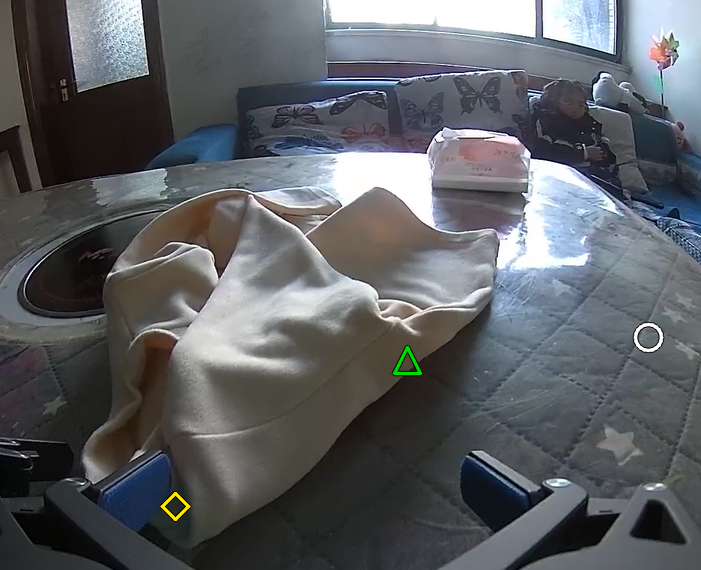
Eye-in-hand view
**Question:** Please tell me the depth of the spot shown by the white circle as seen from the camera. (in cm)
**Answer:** 27.0 centimeters.

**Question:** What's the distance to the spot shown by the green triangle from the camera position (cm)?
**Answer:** 21.2 centimeters.

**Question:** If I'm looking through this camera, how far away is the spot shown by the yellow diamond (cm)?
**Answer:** 14.5 centimeters.

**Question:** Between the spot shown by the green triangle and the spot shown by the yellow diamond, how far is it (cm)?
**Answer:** 12.5 centimeters.

